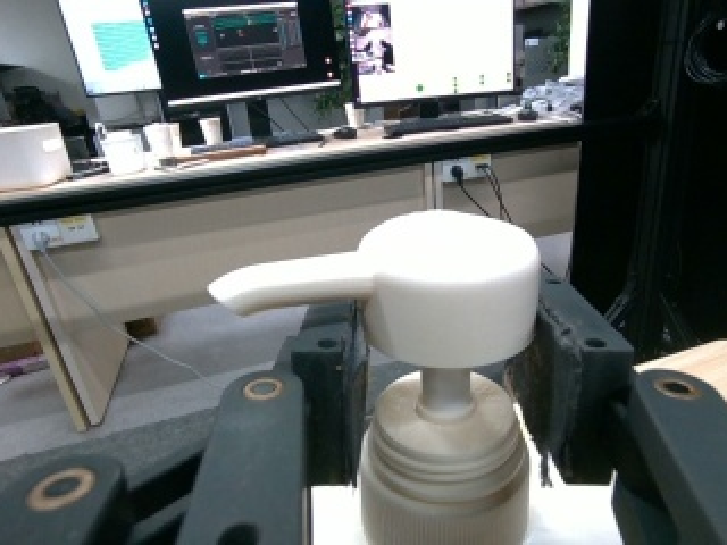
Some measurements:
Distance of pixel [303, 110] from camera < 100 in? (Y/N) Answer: Y
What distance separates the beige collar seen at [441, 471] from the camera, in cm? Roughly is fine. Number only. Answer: 9
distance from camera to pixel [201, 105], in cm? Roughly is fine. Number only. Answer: 167
